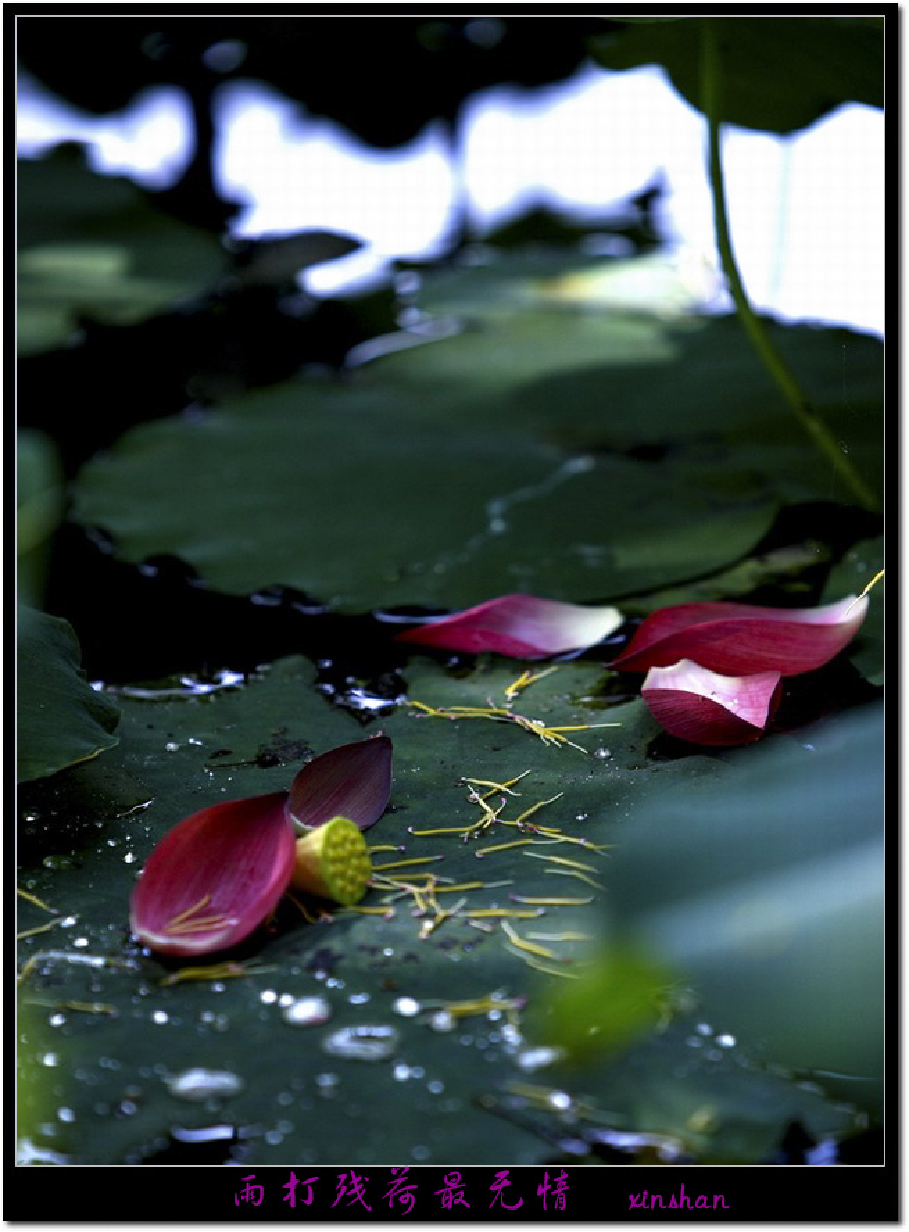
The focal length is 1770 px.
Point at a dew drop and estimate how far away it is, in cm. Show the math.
Pixel: (204, 1084)
Edge pixels: (167, 1085), (242, 1084)
Size in the image = sqrt((242 - 167)^2 + (1085 - 1084)^2) = 75 px
Actual size: about 2.1 cm
Distance = focal length * actual size / size in the image = 1770 * 2.1 / 75 = 49.6 cm
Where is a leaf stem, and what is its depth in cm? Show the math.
Pixel: (738, 286)
Edge pixels: (701, 20), (868, 507)
Size in the image = sqrt((868 - 701)^2 + (507 - 20)^2) = 515 px
Actual size: about 23.9 cm
Distance = focal length * actual size / size in the image = 1770 * 23.9 / 515 = 82.1 cm
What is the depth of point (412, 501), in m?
0.89
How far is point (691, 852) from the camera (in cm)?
38.9
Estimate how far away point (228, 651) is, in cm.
74.0
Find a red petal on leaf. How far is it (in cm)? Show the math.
Pixel: (743, 637)
Edge pixels: (609, 665), (859, 626)
Size in the image = sqrt((859 - 609)^2 + (665 - 626)^2) = 253 px
Actual size: about 9.6 cm
Distance = focal length * actual size / size in the image = 1770 * 9.6 / 253 = 67.2 cm
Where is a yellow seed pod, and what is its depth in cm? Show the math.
Pixel: (333, 862)
Edge pixels: (329, 898), (339, 817)
Size in the image = sqrt((339 - 329)^2 + (898 - 817)^2) = 82 px
Actual size: about 2.5 cm
Distance = focal length * actual size / size in the image = 1770 * 2.5 / 82 = 54.0 cm
